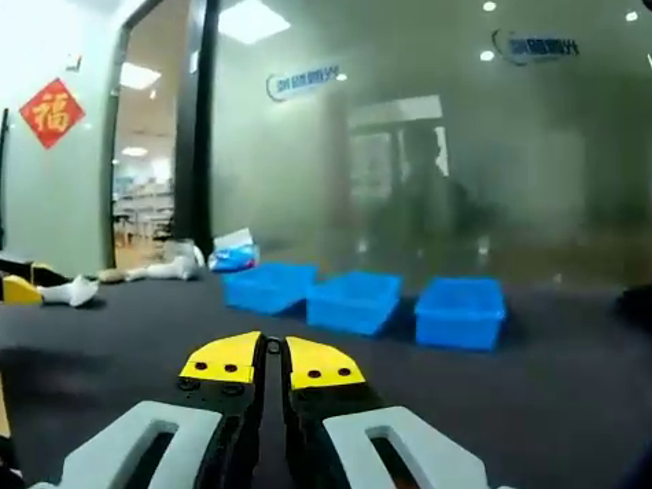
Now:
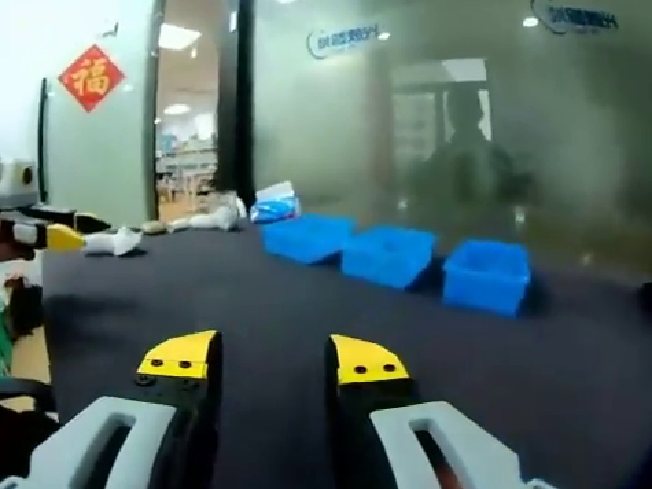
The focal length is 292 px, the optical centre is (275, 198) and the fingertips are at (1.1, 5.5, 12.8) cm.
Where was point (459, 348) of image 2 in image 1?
[440, 388]
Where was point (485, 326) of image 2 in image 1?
[462, 364]
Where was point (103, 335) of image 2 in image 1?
[59, 392]
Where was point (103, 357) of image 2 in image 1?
[60, 418]
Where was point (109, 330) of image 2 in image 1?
[65, 386]
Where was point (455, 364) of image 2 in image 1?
[438, 405]
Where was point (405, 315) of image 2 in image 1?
[378, 359]
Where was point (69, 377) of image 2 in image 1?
[27, 436]
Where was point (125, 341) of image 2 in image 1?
[83, 398]
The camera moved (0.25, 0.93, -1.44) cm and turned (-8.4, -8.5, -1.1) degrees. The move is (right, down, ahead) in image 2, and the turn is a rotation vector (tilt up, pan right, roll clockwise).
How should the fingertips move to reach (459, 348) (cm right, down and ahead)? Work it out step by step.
In image 1: (440, 388)
Lens distortion: too large to triangulate
Depth ≈ 21.9 cm
Right of the camera ≈ 18.2 cm
Down from the camera ≈ 14.9 cm
Offset = (right, down, depth) − fingertips = (18.2, 14.9, 21.9) − (1.1, 5.5, 12.8) = (17.1, 9.4, 9.1) cm
Between the fingers? no
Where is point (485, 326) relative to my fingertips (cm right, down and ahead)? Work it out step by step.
In image 1: (462, 364)
Lens distortion: too large to triangulate
Depth ≈ 24.4 cm
Right of the camera ≈ 23.8 cm
Down from the camera ≈ 14.5 cm
Offset = (right, down, depth) − fingertips = (23.8, 14.5, 24.4) − (1.1, 5.5, 12.8) = (22.7, 9.0, 11.6) cm
Between the fingers? no
